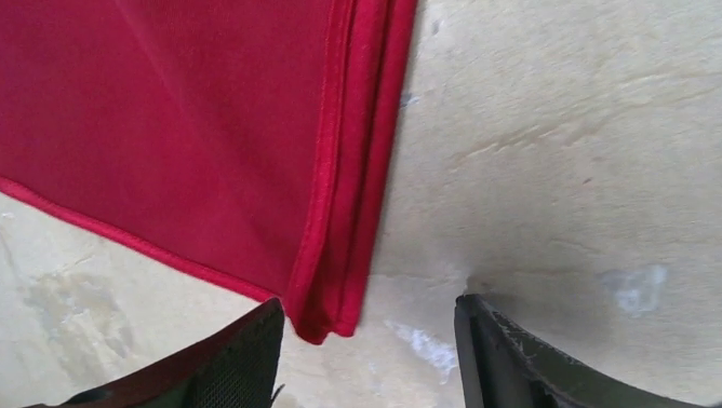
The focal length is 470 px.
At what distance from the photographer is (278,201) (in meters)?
0.160

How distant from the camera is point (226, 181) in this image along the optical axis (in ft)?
0.555

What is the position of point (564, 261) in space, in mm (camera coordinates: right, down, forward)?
(60, 17, 130)

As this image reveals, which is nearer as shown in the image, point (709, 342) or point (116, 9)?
point (709, 342)

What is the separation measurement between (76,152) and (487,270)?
17.7 centimetres

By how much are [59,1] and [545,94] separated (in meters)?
0.173

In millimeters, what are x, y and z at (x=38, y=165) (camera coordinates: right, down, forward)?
(-144, -17, 221)

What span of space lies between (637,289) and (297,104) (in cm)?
11.4

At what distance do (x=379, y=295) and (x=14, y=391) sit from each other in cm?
30.0

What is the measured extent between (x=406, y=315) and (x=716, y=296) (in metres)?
0.093

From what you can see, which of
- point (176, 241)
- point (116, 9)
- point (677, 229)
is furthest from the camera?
point (176, 241)

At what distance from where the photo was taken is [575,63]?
11.4 centimetres

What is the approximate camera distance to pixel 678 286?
118mm

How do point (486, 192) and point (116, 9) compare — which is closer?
point (486, 192)

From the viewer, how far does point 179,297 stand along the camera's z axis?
0.212 m

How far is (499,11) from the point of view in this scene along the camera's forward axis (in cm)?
11.8

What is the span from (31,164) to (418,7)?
0.194 metres

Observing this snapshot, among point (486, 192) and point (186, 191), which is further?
point (186, 191)

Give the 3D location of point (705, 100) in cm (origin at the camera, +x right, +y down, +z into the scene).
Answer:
(8.1, -2.5, 10.3)

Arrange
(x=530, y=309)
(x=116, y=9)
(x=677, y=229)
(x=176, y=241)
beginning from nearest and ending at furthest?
(x=677, y=229) < (x=530, y=309) < (x=116, y=9) < (x=176, y=241)

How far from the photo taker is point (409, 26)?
0.418 feet

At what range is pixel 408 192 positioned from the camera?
14.6cm

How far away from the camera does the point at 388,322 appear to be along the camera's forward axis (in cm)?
16.6
